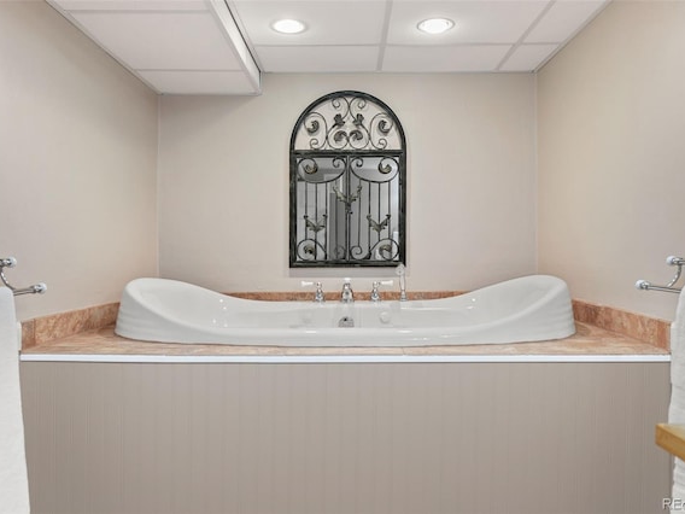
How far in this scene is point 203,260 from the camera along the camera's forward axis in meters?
2.70

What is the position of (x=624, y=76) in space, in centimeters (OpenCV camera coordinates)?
(110, -70, 180)

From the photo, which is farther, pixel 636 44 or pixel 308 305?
pixel 308 305

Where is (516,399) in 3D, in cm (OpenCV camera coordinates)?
(56, 46, 149)

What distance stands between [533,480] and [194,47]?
211 cm

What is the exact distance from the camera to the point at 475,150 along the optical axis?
2.65m

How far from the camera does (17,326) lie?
112cm

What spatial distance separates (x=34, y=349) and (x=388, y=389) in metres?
1.19

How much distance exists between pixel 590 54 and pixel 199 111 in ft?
6.63

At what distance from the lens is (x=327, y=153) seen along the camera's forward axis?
2642 millimetres

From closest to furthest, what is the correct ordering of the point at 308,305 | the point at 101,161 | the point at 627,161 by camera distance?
the point at 627,161 < the point at 101,161 < the point at 308,305

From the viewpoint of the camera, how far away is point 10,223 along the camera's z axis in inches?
61.1

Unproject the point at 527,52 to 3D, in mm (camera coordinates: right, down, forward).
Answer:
(935, -1032, 2336)

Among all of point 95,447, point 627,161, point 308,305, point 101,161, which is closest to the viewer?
point 95,447

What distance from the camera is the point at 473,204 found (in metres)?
2.66

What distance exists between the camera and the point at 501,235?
266cm

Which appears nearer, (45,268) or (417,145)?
(45,268)

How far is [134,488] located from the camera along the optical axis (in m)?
1.51

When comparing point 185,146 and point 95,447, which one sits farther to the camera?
point 185,146

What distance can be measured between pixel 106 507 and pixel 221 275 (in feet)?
4.51

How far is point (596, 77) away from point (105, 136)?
219cm

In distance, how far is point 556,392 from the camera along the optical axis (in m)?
1.49

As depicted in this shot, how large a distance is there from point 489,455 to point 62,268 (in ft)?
5.56
